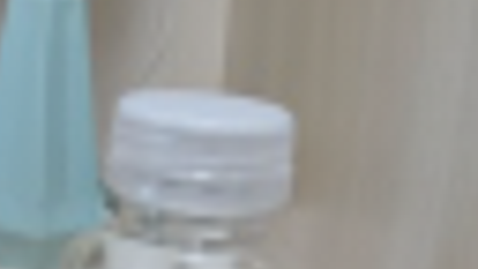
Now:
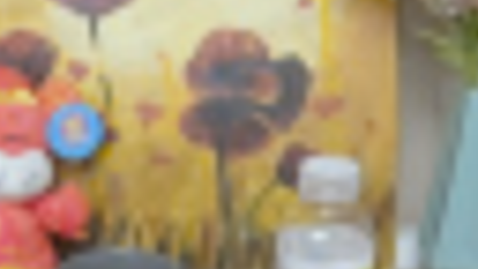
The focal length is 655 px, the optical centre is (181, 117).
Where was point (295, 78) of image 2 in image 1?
out of view
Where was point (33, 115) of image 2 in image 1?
out of view
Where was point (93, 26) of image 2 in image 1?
out of view
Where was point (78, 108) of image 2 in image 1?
out of view
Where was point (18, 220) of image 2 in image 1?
out of view
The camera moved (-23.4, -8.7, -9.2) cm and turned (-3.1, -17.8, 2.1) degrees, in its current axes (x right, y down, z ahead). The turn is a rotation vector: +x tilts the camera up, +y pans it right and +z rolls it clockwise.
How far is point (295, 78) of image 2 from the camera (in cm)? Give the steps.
In image 1: out of view, so can't triangulate
Estimated depth ≈ 60.9 cm
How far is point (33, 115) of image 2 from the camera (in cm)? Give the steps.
In image 1: out of view, so can't triangulate
Estimated depth ≈ 57.1 cm
